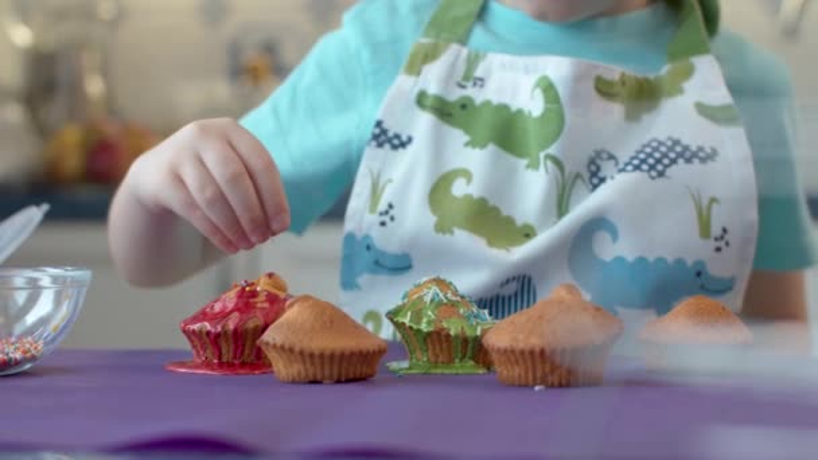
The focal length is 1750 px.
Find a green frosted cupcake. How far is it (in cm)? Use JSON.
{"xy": [440, 330], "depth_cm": 97.4}
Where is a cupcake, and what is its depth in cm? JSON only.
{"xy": [554, 342], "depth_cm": 89.3}
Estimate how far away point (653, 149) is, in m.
1.334
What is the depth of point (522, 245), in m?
1.340
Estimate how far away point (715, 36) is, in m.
1.406
